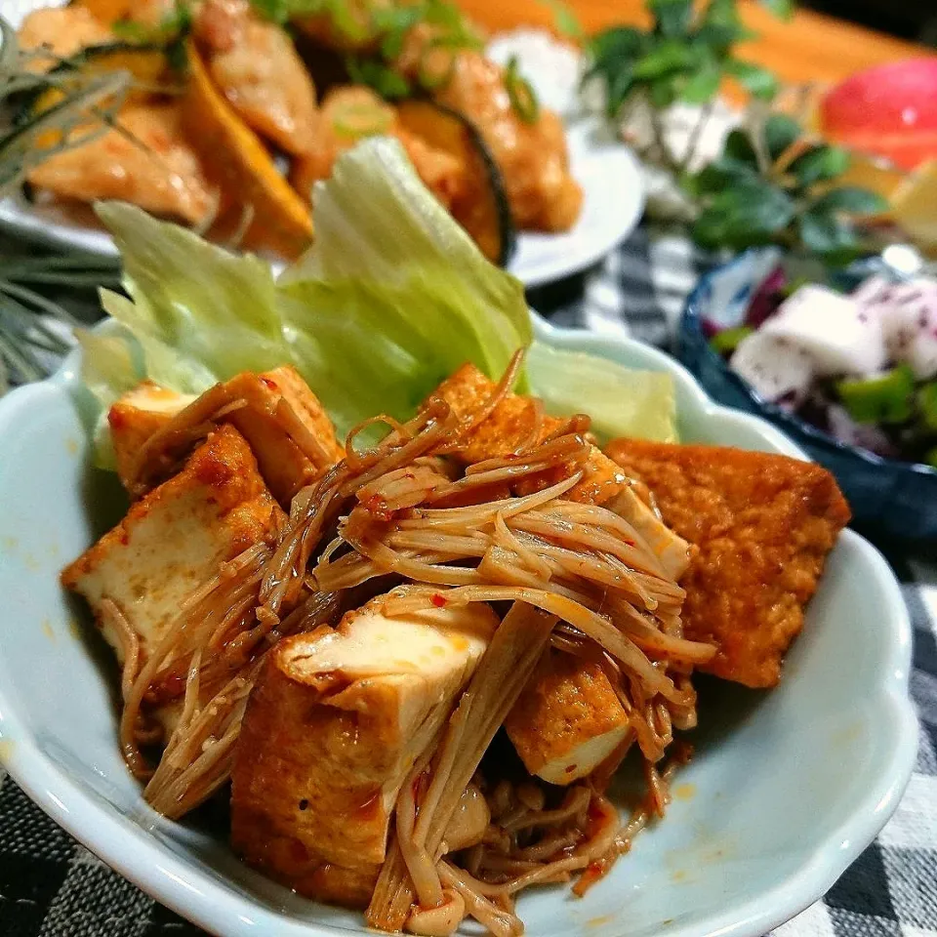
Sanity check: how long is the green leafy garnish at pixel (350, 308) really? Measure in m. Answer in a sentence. The physical length of the green leafy garnish at pixel (350, 308) comes to roughly 0.10 metres.
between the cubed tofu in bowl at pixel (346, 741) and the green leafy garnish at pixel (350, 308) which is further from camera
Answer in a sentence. For the cubed tofu in bowl at pixel (346, 741) versus the green leafy garnish at pixel (350, 308), the deeper object is the green leafy garnish.
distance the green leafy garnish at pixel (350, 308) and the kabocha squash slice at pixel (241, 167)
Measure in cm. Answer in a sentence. In the real scene, the green leafy garnish at pixel (350, 308) and the kabocha squash slice at pixel (241, 167) are separated by 9 centimetres, point to point.
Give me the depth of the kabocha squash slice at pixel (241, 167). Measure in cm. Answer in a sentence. In this image, the depth of the kabocha squash slice at pixel (241, 167) is roughly 30 centimetres.
